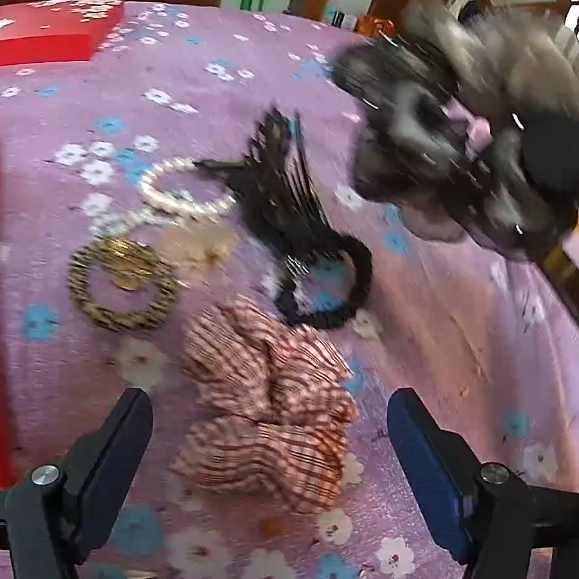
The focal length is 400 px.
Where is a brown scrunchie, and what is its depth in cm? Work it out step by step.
Location: (272, 380)
Edge pixels: (198, 389), (351, 421)
Size in pixels = √((351 − 198)² + (421 − 389)²) = 156 px
True size ≈ 6.8 cm
Distance from the camera = focal length × true size / size in pixels = 400 × 6.8 / 156 = 17.4 cm
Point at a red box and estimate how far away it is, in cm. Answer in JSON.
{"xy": [51, 30], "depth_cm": 34.6}
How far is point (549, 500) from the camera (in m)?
0.061
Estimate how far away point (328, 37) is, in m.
0.621
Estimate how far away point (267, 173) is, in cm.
24.6
